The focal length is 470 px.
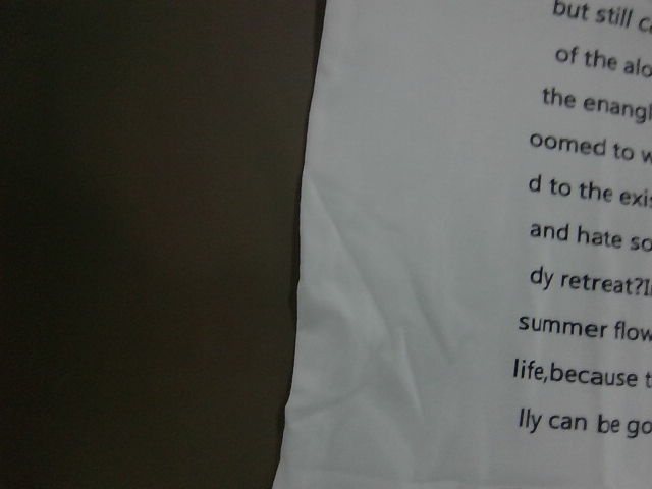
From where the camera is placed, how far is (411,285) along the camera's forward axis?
21.7 cm

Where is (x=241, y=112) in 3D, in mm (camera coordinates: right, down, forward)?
(-38, -60, 213)

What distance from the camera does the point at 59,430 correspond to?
7.82 inches

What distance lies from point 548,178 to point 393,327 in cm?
10.4

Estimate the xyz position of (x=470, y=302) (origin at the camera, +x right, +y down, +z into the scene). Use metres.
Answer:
(0.067, 0.025, 0.220)

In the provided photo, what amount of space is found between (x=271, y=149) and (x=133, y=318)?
3.74 inches

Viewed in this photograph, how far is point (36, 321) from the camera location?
199 mm

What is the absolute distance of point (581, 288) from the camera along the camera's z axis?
228mm

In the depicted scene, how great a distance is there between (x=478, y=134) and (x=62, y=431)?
226 mm

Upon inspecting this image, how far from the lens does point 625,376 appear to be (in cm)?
22.8

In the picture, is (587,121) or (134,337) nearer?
(134,337)

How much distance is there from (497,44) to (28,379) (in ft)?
0.85

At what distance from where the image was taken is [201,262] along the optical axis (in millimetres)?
207

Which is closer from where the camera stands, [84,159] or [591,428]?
[84,159]

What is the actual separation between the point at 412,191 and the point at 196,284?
106mm

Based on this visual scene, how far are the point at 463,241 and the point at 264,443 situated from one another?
0.13 m

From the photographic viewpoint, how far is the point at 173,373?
8.06 inches

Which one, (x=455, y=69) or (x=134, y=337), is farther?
(x=455, y=69)

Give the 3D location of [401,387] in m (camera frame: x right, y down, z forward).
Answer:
(0.034, 0.064, 0.216)

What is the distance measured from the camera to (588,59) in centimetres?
23.3

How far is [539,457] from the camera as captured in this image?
0.727 ft
